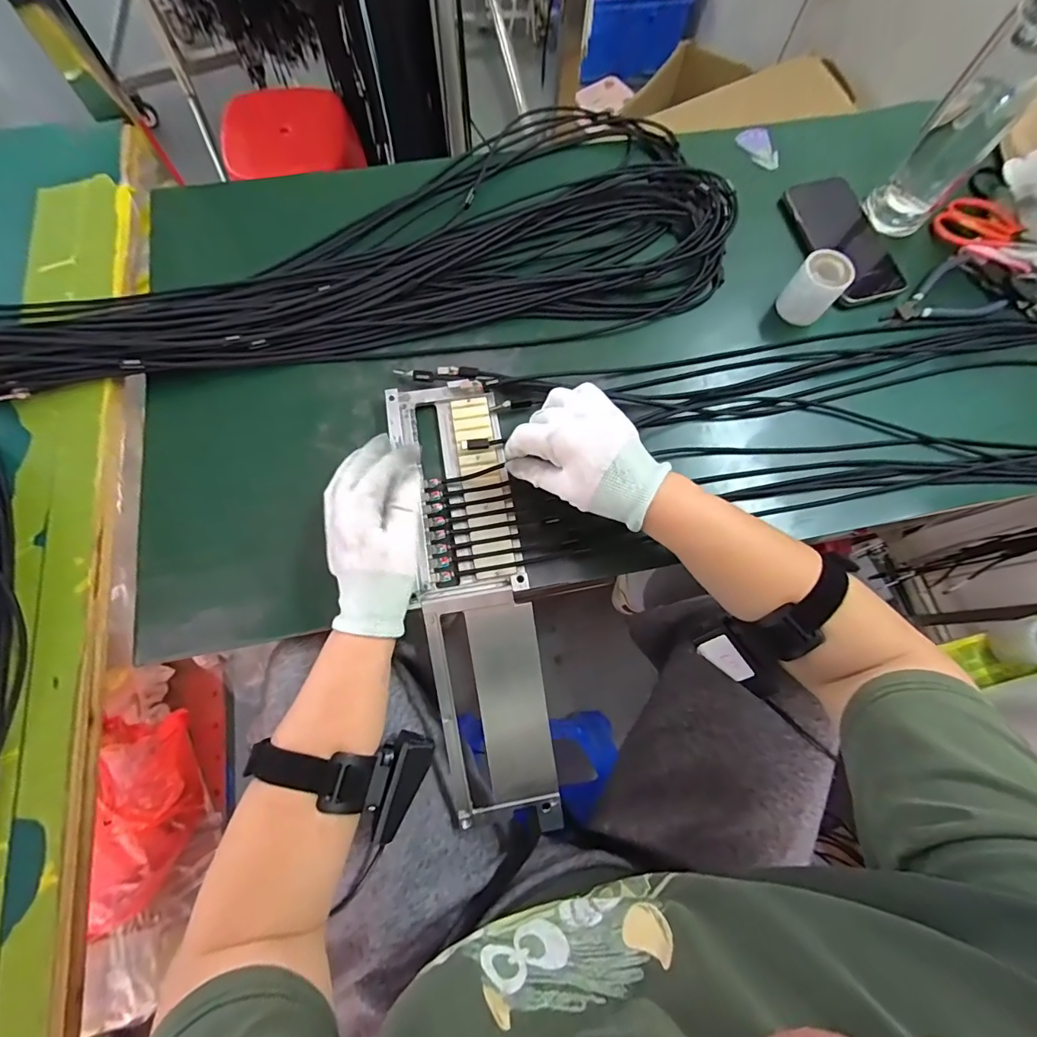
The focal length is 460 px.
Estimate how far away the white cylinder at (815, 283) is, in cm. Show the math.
Edges: (844, 254), (784, 321)
Physical size ≈ 9.1 cm
Size in pixels = √((844 - 784)² + (321 - 254)²) = 90 px
Depth = focal length · physical size / size in pixels = 460 · 9.1 / 90 = 46.5 cm
